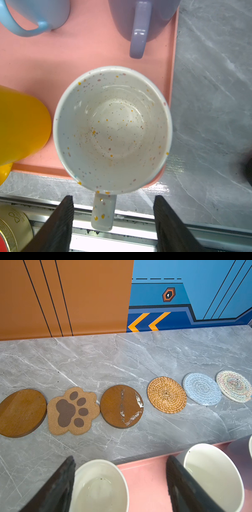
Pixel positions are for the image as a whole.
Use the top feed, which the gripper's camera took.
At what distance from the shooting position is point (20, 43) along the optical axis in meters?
0.197

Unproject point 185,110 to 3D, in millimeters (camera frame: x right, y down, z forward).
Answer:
(81, -20, 203)

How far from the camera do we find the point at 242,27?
0.205 m

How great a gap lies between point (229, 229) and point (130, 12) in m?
0.277

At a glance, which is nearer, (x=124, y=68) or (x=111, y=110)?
(x=124, y=68)

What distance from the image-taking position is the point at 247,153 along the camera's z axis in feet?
0.668

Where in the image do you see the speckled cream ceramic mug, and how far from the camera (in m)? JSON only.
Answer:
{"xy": [112, 128], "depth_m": 0.191}

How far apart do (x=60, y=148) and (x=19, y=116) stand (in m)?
0.061

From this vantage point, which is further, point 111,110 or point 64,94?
point 111,110

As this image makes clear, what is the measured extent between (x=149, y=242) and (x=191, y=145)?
13.7 centimetres

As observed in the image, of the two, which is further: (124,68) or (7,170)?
(7,170)

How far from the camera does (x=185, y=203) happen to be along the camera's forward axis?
0.202 meters

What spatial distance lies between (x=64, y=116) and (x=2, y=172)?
0.450ft

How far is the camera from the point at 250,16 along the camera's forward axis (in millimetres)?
206

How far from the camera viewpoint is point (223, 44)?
0.672 ft

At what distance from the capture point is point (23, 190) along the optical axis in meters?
0.199

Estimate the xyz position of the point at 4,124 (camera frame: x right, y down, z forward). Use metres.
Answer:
(-0.099, -0.002, 0.108)

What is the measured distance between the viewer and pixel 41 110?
0.174m
